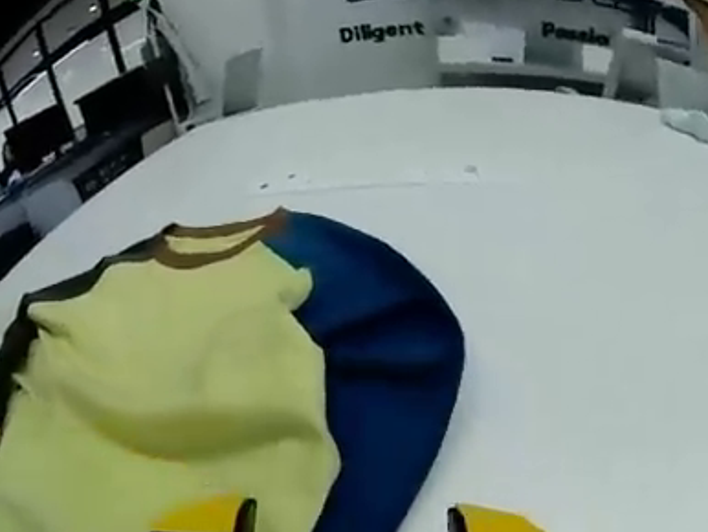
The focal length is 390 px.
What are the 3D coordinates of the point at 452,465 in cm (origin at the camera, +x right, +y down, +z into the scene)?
(4.2, 8.1, 14.1)

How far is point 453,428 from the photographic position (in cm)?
15.4

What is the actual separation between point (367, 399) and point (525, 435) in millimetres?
76

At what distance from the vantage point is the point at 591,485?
130 millimetres

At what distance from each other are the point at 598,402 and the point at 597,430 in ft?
0.057

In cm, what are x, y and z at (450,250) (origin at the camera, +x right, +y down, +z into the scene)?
(6.4, -1.1, 25.5)

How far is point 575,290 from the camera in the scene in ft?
0.760

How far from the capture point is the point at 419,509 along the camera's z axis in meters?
0.126

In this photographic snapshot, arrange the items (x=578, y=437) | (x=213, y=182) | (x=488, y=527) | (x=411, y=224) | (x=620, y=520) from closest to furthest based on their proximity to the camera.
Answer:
1. (x=488, y=527)
2. (x=620, y=520)
3. (x=578, y=437)
4. (x=411, y=224)
5. (x=213, y=182)

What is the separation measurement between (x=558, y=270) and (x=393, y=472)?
19.0cm

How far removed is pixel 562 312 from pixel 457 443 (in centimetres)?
11.7

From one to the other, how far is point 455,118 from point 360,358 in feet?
1.415

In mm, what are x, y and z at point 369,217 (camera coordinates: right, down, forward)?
(11, -35, 280)

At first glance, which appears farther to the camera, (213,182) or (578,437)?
(213,182)

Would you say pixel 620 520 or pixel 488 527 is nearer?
pixel 488 527

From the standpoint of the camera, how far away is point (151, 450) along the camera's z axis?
0.134 metres

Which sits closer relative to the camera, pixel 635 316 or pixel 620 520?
pixel 620 520

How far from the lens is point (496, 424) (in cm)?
15.6

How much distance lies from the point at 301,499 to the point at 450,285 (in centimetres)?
15.1

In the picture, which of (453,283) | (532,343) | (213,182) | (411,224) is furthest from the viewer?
(213,182)

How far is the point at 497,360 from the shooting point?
0.185 meters

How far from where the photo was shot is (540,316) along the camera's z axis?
0.211m

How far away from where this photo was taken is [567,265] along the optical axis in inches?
9.97
